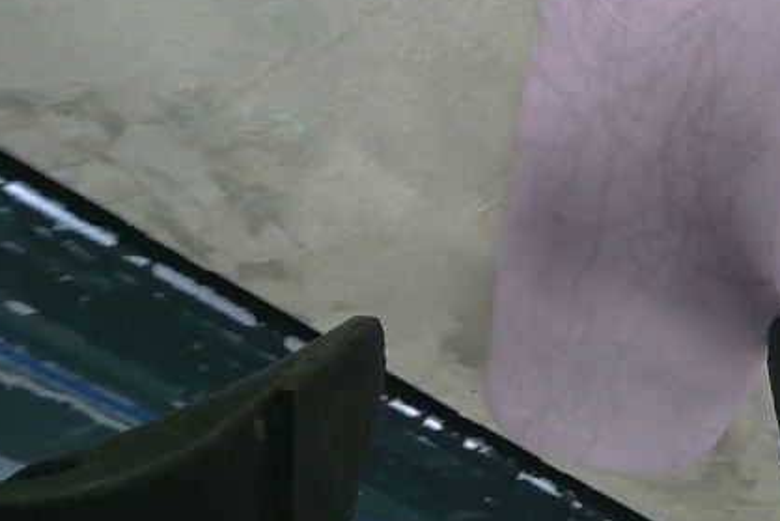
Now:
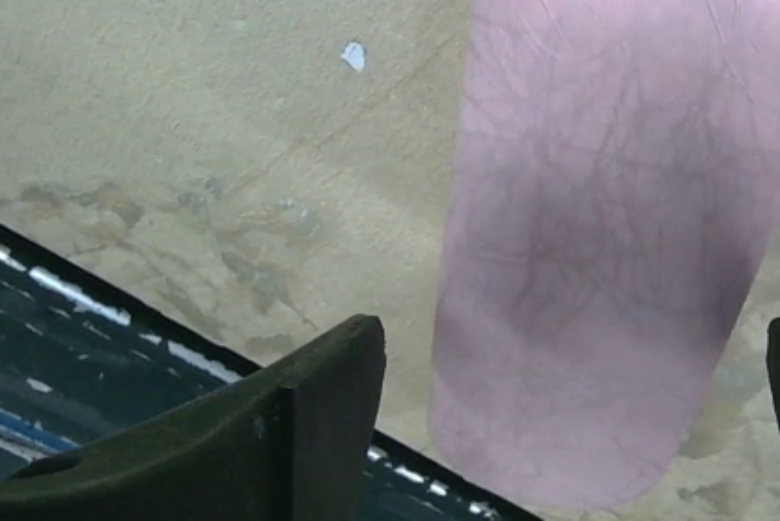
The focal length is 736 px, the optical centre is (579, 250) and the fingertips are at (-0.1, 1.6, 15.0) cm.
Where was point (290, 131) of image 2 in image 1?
[285, 39]
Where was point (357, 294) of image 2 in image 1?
[353, 218]
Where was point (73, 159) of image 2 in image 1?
[50, 64]
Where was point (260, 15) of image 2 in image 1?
out of view
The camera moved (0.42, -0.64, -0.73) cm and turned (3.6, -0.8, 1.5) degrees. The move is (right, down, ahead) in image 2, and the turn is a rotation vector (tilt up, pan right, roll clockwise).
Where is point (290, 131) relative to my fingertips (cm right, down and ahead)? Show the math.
Same point in image 1: (285, 39)
Lens distortion: small
Without the rotation = (285, 39) rotated by (-3.6, 0.8, -1.5) degrees = (297, 97)
Shift in y = 97 - 131 = -34 px
Pixels from centre = 97 - 250 = -153 px
Depth = (focal length × move down - pixels from centre × move ahead) / shift = (736 × (-0.64) - (-153) × (-0.73)) / (-34) = (-471.04 - 111.69) / (-34) = -582.73 / (-34) = 17.1 cm
Right of the camera = (x - centre x) × depth / focal length = (290 - 579) × 17.1 / 736 = -6.7 cm
Down from the camera = (y - centre y) × depth / focal length = (131 - 250) × 17.1 / 736 = -2.8 cm
Offset = (right, down, depth) - fingertips = (-6.7, -2.8, 17.1) - (-0.1, 1.6, 15.0) = (-6.6, -4.4, 2.1) cm
Between the fingers? no
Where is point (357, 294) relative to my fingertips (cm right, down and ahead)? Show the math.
Same point in image 1: (353, 218)
Lens distortion: small
Without the rotation = (353, 218) rotated by (-3.6, 0.8, -1.5) degrees = (364, 270)
Shift in y = 270 - 294 = -24 px
Pixels from centre = 270 - 250 = 20 px
Depth = (focal length × move down - pixels from centre × move ahead) / shift = (736 × (-0.64) - 20 × (-0.73)) / (-24) = (-471.04 - (-14.6)) / (-24) = -456.44 / (-24) = 19.0 cm
Right of the camera = (x - centre x) × depth / focal length = (357 - 579) × 19.0 / 736 = -5.7 cm
Down from the camera = (y - centre y) × depth / focal length = (294 - 250) × 19.0 / 736 = 1.1 cm
Offset = (right, down, depth) - fingertips = (-5.7, 1.1, 19.0) - (-0.1, 1.6, 15.0) = (-5.6, -0.5, 4.0) cm
Between the fingers? no
